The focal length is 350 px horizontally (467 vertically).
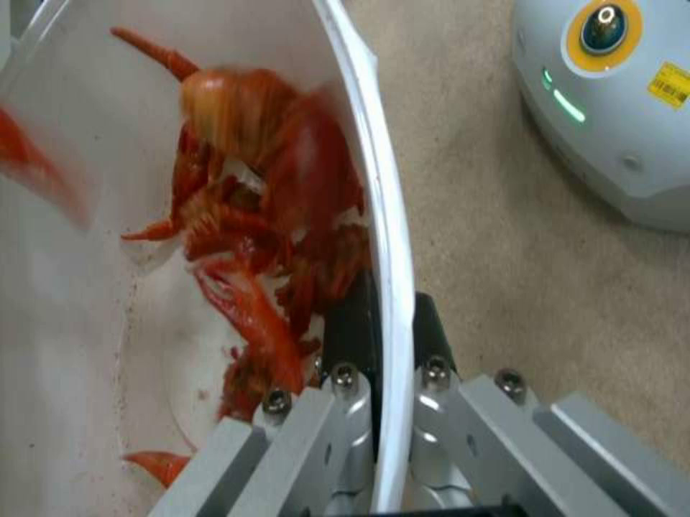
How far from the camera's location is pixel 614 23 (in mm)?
448

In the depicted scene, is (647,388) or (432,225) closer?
(647,388)

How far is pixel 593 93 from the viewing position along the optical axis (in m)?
0.474

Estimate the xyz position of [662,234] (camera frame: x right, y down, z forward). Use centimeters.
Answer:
(52.9, -3.3, 58.8)

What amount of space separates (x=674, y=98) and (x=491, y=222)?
32.2 cm

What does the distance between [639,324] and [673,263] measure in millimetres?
91

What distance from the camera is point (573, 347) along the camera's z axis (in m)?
0.626

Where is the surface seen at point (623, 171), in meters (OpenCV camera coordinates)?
(0.396, -0.095, 0.501)

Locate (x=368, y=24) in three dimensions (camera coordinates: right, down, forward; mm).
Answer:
(61, -473, 942)

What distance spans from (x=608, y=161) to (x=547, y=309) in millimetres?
225

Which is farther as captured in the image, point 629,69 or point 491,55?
point 491,55

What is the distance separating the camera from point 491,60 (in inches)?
30.42

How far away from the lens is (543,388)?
2.080ft

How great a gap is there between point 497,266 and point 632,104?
1.003ft

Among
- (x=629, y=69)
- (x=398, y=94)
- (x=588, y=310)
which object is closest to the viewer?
(x=629, y=69)

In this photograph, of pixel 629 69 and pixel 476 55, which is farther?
pixel 476 55

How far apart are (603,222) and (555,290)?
12.1 cm

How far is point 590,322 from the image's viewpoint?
2.033 feet

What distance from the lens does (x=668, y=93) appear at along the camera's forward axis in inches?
16.90

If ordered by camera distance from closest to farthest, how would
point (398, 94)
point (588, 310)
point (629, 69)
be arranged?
1. point (629, 69)
2. point (588, 310)
3. point (398, 94)

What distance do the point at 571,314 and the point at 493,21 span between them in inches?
19.80

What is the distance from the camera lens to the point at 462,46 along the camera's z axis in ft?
2.656

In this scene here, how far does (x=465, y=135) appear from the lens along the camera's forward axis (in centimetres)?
77.4
